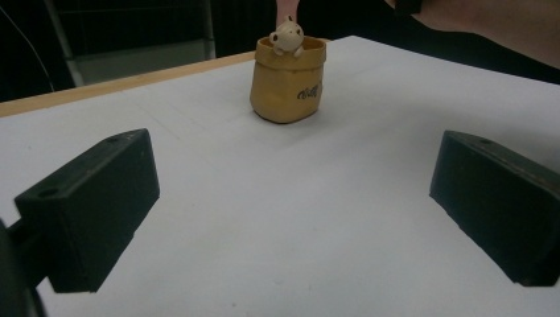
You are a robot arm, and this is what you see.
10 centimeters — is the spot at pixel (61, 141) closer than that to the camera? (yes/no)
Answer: No
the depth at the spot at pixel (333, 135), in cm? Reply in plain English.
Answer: In camera coordinates, the spot at pixel (333, 135) has a depth of 30.1 centimeters.
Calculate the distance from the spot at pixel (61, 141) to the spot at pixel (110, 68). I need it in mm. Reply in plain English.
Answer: A string stretched from the spot at pixel (61, 141) to the spot at pixel (110, 68) would measure 1492 millimeters.
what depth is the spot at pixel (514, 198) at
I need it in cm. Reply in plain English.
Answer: Along the camera's viewing axis, the spot at pixel (514, 198) is 6.2 centimeters out.
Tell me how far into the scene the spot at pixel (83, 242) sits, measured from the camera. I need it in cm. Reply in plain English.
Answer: Seen from the camera, the spot at pixel (83, 242) lies at a depth of 6.0 centimeters.
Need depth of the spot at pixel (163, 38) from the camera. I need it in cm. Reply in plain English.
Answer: From the lens, the spot at pixel (163, 38) is about 162.2 centimeters away.
